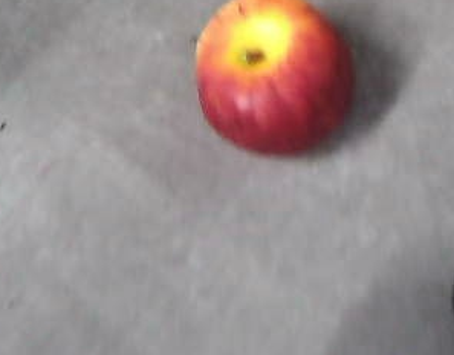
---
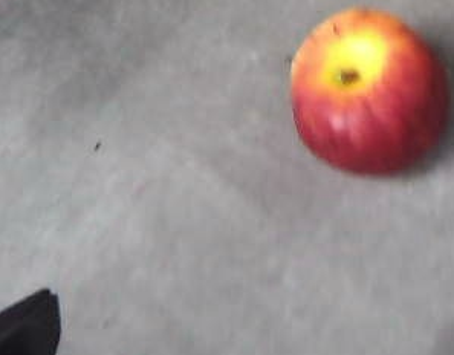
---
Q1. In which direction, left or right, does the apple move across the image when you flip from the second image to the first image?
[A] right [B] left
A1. B

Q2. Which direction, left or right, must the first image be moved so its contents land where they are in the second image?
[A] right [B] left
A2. A

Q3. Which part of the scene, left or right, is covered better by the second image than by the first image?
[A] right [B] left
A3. B

